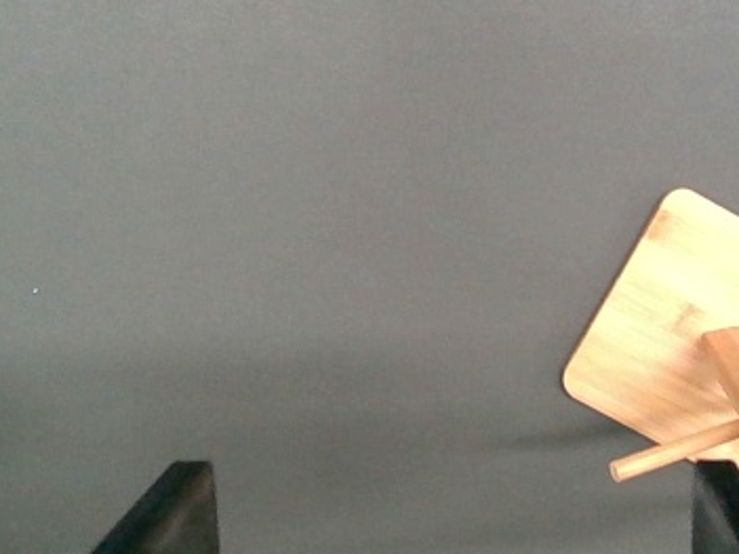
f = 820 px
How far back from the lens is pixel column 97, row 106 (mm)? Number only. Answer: 585
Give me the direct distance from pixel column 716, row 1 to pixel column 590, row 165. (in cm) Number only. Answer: 13.4
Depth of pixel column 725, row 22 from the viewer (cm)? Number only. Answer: 48.8
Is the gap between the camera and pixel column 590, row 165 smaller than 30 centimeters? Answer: no
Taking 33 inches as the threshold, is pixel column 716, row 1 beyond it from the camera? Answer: no
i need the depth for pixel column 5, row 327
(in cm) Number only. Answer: 63.4
